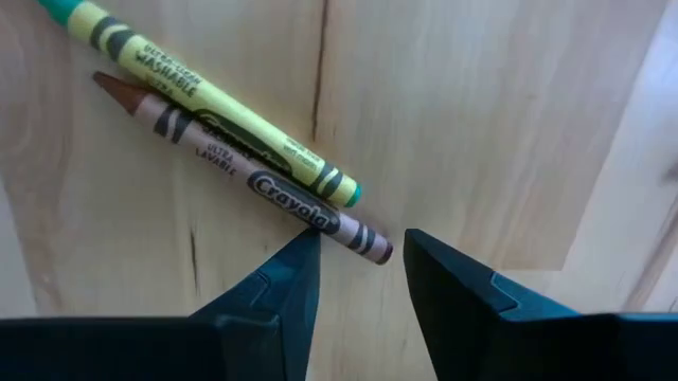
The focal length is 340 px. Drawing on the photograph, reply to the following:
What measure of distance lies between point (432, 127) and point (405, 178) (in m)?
0.016

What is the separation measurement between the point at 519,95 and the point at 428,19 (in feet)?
0.111

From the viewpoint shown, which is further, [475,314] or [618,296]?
[618,296]

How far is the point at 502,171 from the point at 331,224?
54mm

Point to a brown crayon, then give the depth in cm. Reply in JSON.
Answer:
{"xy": [244, 174], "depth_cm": 9.2}

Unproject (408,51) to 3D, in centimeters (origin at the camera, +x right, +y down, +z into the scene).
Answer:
(1.8, -3.6, 9.0)

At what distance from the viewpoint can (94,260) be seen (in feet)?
0.333

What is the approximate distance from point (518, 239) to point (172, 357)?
0.361ft

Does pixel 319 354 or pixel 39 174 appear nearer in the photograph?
pixel 39 174

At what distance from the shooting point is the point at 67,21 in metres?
0.079

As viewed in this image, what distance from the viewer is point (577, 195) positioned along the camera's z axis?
0.362 ft

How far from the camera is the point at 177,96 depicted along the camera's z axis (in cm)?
8.5

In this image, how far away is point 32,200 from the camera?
0.095 m

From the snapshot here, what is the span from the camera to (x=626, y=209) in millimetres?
114

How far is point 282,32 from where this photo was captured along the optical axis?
0.279ft

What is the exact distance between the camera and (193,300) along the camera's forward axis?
0.111m

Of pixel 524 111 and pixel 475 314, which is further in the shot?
pixel 524 111

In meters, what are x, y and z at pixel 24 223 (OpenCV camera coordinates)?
(-0.089, 0.010, 0.097)
